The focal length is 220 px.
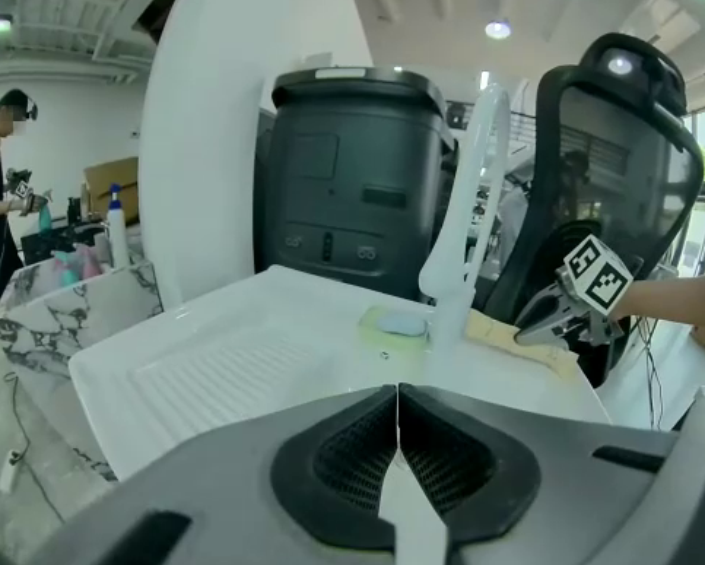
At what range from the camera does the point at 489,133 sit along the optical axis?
0.107 meters

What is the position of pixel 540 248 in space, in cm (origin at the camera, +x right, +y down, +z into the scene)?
(39.4, -7.1, 36.1)

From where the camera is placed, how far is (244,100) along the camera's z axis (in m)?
0.459

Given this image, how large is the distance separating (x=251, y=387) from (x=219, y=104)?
1.999 feet

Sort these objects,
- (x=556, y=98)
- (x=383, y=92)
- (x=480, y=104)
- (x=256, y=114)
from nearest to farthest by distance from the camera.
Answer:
1. (x=480, y=104)
2. (x=556, y=98)
3. (x=383, y=92)
4. (x=256, y=114)

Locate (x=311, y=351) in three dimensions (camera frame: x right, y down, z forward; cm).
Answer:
(-6.8, 11.2, 35.5)

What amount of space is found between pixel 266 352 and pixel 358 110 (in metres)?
0.595

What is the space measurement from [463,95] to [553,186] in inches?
239.71

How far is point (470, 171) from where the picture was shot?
4.39 inches

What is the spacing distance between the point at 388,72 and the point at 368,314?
0.554m

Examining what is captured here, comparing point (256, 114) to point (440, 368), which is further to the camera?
point (256, 114)

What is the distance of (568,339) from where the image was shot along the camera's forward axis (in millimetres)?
319

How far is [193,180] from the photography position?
1.466 feet

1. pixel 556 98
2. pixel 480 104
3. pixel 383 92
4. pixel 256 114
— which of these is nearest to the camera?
pixel 480 104

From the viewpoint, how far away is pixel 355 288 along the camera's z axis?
0.495 metres

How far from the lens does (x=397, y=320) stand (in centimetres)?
39.3

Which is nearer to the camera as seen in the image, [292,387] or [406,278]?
[292,387]

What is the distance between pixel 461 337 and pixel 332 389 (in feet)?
0.755

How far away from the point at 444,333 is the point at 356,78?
594mm

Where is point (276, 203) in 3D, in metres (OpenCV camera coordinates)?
(-0.238, -0.240, 0.653)

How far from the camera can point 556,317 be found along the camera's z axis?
0.244 meters

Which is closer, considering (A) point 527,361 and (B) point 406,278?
(A) point 527,361

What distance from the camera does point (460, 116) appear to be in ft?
13.844
